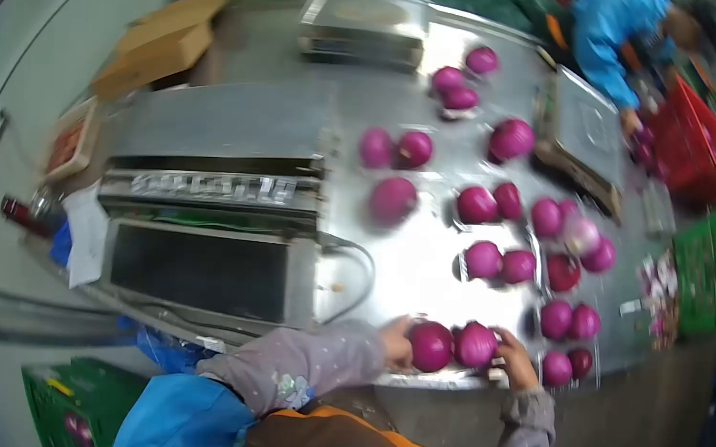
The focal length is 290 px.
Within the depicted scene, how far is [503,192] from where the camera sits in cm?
55.7

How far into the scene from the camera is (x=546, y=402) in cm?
31.1

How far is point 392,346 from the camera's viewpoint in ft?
1.376

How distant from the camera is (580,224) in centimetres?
46.4

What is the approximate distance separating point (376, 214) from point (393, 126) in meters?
0.327

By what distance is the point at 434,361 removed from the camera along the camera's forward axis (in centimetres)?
44.3

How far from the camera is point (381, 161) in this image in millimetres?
576

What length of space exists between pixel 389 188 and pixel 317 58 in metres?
0.438

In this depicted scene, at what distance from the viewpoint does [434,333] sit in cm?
45.4

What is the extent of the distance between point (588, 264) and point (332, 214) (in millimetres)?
556

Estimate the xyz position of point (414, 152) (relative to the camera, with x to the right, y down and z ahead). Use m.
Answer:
(0.111, -0.140, 0.563)

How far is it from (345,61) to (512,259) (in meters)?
0.618

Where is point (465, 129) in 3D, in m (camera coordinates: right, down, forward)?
(0.256, -0.227, 0.647)

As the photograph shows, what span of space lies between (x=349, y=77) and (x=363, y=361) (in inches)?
26.03

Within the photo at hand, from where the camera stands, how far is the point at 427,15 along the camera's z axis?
71.1cm

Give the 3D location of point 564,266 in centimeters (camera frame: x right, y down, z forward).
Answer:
(42.6, 9.0, 49.2)

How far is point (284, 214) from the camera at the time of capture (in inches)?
17.19
